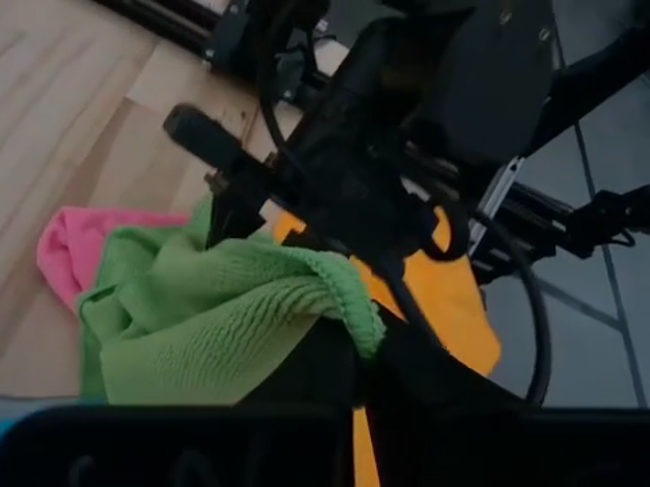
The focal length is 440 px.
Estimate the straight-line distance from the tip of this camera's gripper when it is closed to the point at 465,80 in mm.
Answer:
131

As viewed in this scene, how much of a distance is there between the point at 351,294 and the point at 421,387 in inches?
1.30

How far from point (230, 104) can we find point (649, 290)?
299.0 cm

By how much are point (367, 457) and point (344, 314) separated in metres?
0.353

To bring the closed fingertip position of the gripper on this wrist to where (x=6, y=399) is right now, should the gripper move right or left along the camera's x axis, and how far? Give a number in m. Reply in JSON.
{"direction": "left", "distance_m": 0.241}

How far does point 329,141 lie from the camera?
0.245 meters

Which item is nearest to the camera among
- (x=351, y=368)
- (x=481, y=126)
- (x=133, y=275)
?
(x=351, y=368)

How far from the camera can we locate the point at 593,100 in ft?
1.708

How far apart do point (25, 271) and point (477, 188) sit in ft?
1.885

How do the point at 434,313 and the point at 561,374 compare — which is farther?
the point at 561,374

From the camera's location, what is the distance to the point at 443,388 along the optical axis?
0.205ft

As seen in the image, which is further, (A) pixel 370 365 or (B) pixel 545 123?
(B) pixel 545 123

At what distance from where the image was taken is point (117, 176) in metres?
0.430

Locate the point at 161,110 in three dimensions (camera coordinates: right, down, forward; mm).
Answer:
(-184, -150, 491)

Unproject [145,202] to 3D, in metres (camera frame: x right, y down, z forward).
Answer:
(-0.178, -0.041, 0.432)

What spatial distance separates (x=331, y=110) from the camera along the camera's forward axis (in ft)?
0.824

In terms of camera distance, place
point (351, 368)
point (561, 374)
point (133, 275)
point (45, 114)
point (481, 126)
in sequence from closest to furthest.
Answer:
point (351, 368) → point (481, 126) → point (133, 275) → point (45, 114) → point (561, 374)

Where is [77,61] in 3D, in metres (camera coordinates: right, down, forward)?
(-0.267, -0.197, 0.468)

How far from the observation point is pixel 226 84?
55.6 centimetres

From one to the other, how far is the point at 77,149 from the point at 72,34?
15.7cm

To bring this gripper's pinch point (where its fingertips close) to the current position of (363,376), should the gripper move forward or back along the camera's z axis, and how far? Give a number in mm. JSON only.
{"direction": "back", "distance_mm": 21}

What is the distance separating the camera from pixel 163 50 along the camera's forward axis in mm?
533

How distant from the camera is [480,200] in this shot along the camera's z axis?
0.643m

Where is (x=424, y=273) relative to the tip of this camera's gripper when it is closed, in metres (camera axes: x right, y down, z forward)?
(0.118, 0.019, 0.454)

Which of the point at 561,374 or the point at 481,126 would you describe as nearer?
the point at 481,126

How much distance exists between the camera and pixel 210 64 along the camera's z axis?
0.546 m

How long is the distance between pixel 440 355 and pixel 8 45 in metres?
0.545
